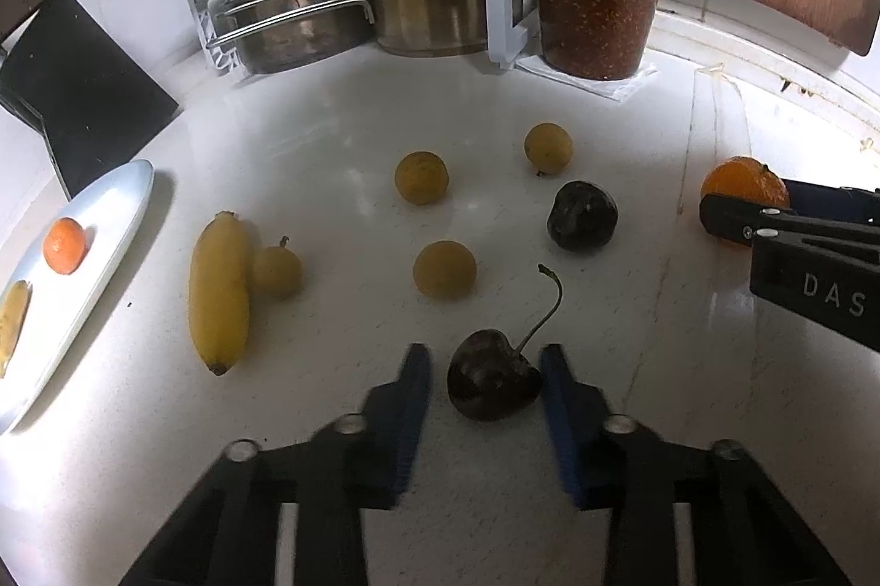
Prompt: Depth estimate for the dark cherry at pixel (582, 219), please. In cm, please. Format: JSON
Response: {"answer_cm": 14.9}

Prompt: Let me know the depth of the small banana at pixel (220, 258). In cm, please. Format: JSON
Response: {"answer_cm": 13.8}

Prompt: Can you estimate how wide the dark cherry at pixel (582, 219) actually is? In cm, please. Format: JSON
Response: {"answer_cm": 2.8}

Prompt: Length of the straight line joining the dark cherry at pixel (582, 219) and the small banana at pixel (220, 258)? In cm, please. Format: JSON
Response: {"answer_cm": 15.8}

